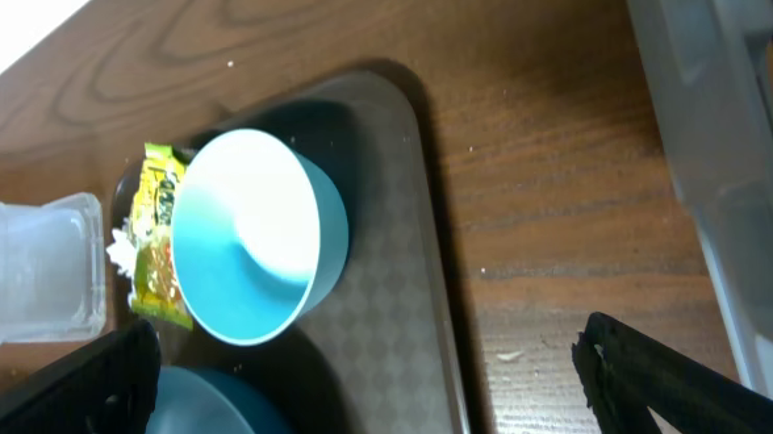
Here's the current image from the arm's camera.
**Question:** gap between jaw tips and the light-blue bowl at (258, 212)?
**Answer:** 21.2cm.

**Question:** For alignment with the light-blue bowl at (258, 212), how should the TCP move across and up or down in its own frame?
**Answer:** 7.2cm to the left, 5.9cm down.

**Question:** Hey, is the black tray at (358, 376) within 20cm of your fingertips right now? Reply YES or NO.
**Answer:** YES.

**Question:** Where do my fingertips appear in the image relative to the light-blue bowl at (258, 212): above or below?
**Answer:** Below.

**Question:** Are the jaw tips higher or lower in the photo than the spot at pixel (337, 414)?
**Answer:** Higher.

